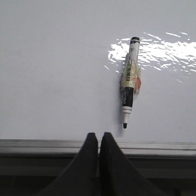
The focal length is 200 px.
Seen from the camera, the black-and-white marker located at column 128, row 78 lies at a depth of 28.1 cm.
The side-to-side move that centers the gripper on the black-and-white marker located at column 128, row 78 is 4.4 cm to the right.
